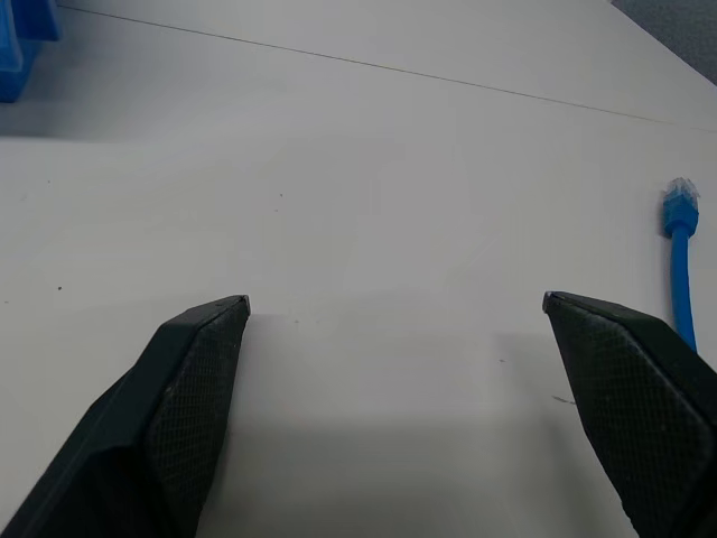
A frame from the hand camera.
<question>What's the distance to the spot at (213, 392) from the camera position? [millimeters] No need to be exact. Spell it out.</question>
<answer>seventy-seven millimetres</answer>
<question>Is it the spot at (285, 380) or the spot at (585, 410) that's closer to the camera?</question>
<answer>the spot at (585, 410)</answer>
<question>Distance of the spot at (508, 482) from the lens? [millimeters] No need to be exact. Spell it out.</question>
<answer>one hundred one millimetres</answer>
<question>In this picture, how far from the camera is the spot at (397, 465)? [millimeters] No need to be exact. Spell it out.</question>
<answer>one hundred millimetres</answer>
<question>Estimate depth: the spot at (468, 494). [millimeters] No need to be exact. Spell it out.</question>
<answer>ninety-nine millimetres</answer>
